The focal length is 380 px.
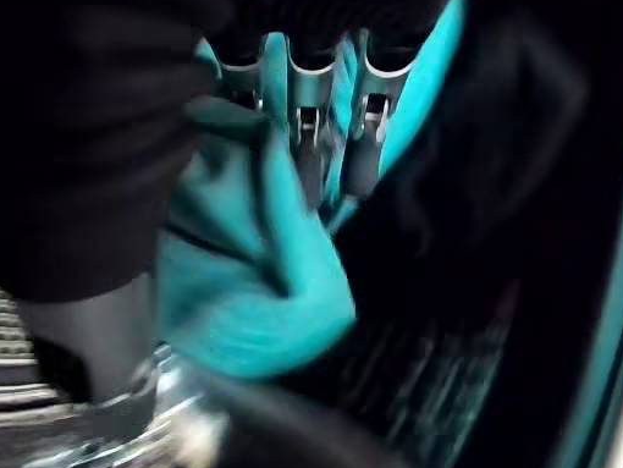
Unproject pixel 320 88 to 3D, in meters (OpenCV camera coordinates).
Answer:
(0.002, -0.044, 0.117)

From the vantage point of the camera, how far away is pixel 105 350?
0.06m

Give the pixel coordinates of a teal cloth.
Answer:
(253, 281)

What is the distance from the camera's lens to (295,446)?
120 mm

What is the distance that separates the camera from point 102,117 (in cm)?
4.3

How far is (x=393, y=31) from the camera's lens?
101mm

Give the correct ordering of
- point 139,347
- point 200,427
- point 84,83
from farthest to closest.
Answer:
point 200,427
point 139,347
point 84,83

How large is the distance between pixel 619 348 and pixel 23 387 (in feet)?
0.53

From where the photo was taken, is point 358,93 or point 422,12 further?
point 358,93

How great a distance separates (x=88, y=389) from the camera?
0.218 ft

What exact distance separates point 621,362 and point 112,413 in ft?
0.35

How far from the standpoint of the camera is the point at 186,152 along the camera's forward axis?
0.06 m

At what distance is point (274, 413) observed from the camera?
0.12m

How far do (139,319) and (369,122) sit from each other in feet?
0.35

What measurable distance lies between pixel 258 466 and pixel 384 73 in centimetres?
12.8

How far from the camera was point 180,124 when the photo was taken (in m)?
0.06

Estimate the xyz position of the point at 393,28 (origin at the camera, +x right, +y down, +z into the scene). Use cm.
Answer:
(2.0, -5.1, 9.9)

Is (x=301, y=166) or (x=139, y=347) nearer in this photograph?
(x=139, y=347)
